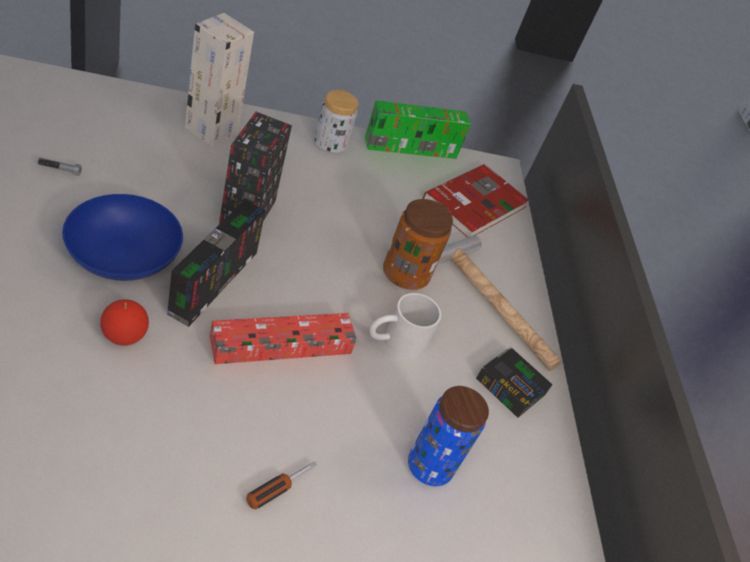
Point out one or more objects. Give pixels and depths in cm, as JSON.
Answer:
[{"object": "box", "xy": [417, 129], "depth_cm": 151.6}, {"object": "jar", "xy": [448, 435], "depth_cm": 98.4}]

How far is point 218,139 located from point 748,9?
4.71 meters

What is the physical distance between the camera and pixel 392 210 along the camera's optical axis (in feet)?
4.71

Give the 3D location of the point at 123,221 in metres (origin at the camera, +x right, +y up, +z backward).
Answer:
(-0.386, 0.092, -1.237)

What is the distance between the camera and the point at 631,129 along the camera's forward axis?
3699 mm

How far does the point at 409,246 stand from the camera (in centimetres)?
123.9

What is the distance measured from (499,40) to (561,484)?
320.7cm

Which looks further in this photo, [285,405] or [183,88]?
[183,88]

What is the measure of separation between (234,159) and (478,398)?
0.51 meters

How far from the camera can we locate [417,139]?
5.032ft

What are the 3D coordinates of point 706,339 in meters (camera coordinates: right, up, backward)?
(1.169, -0.205, -2.845)

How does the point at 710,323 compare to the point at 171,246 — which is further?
the point at 710,323

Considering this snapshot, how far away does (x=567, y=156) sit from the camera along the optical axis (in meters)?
1.49

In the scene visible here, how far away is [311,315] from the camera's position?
117.2 cm

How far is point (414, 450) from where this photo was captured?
105.7cm

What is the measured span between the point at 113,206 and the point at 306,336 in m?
0.37

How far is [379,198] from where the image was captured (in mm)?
1447

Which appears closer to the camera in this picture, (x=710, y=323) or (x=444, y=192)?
(x=444, y=192)
